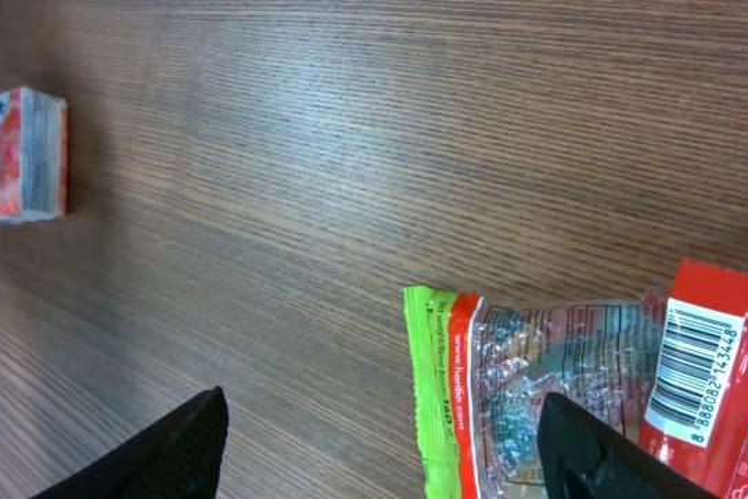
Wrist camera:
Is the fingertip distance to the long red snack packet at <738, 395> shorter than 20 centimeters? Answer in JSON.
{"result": true}
